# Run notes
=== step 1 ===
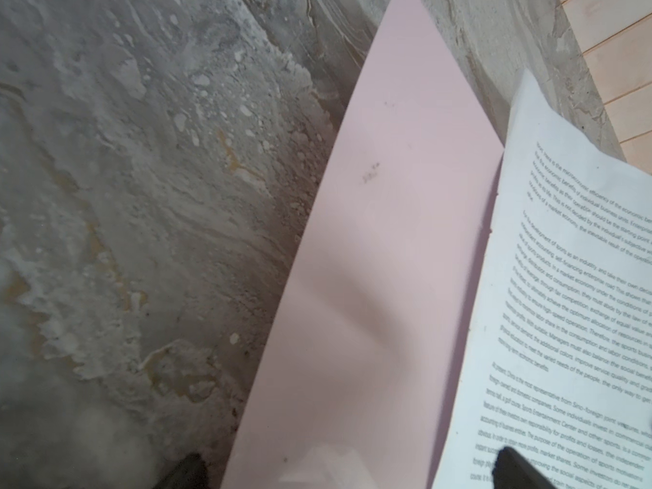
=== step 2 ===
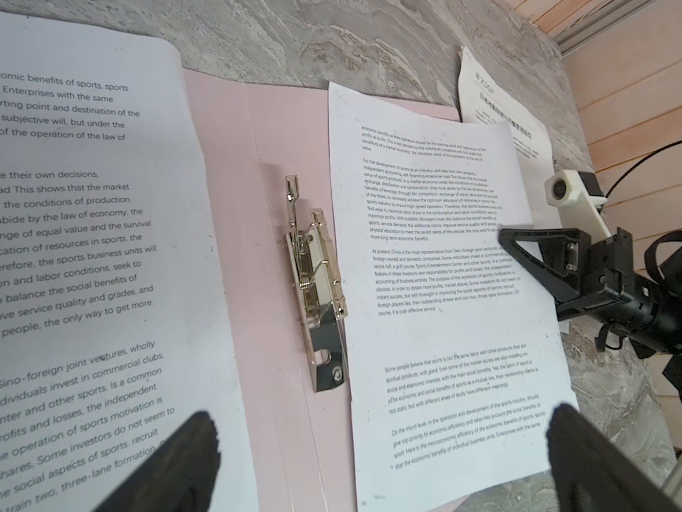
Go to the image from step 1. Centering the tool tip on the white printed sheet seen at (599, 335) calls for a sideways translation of 15.5 cm right.
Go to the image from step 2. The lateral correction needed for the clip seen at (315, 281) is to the left.
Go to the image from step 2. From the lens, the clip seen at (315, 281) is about 26.2 cm away.
